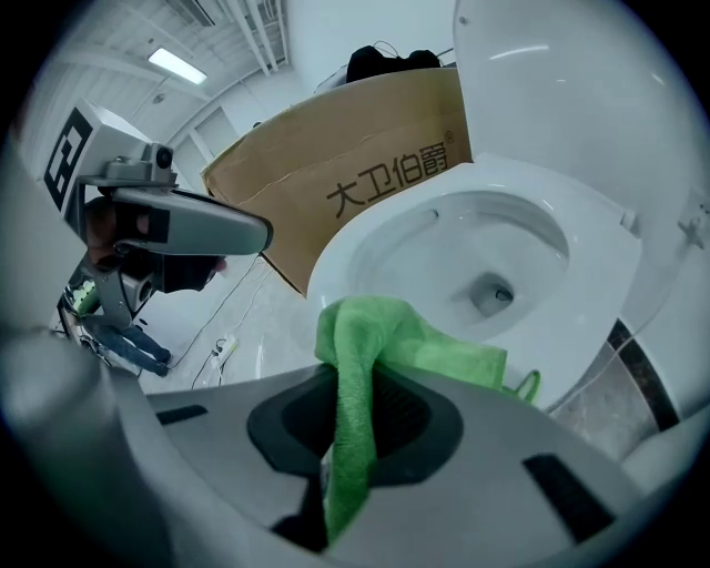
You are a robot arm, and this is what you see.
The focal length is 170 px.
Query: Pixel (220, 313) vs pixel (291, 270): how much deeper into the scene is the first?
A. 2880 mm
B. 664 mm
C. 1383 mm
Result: B
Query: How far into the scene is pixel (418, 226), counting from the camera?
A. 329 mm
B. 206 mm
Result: A
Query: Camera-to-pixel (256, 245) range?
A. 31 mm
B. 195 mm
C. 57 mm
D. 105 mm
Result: D
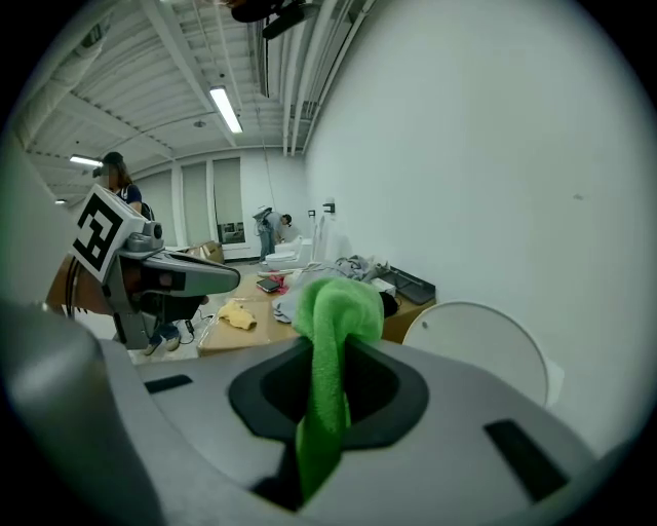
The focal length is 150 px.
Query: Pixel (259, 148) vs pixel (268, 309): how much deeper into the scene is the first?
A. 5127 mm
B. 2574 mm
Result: B
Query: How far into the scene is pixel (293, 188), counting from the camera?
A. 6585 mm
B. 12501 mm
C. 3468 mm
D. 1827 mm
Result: C
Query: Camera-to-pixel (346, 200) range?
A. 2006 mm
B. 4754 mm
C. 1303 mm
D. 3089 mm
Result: C
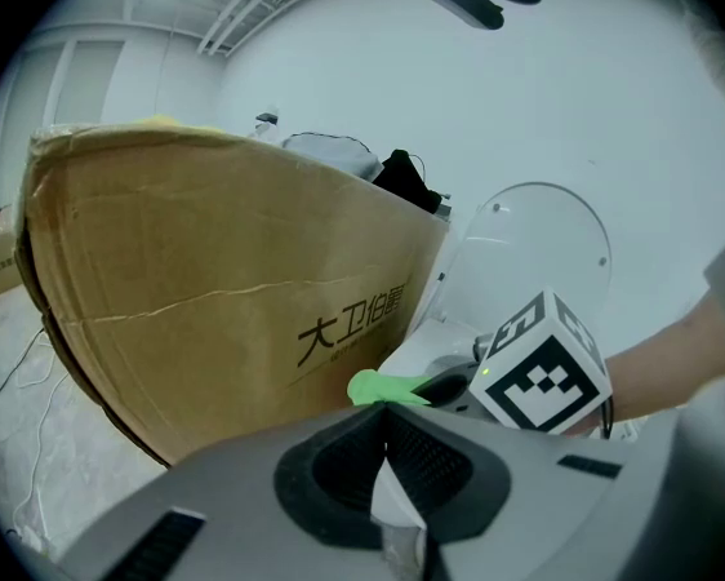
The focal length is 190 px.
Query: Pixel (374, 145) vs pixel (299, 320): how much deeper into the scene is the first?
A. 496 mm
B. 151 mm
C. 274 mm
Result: A
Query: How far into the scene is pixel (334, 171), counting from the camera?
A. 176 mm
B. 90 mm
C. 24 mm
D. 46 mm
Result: A
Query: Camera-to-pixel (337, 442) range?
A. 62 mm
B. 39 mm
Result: A
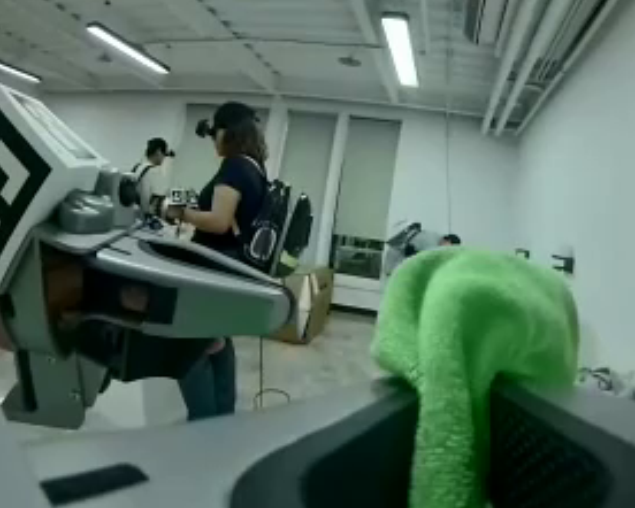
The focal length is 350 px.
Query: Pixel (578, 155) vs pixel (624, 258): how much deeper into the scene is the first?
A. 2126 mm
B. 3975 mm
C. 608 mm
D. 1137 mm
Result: C
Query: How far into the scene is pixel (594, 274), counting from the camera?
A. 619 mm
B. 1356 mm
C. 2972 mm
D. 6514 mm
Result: B
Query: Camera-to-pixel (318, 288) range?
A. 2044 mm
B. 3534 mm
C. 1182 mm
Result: B
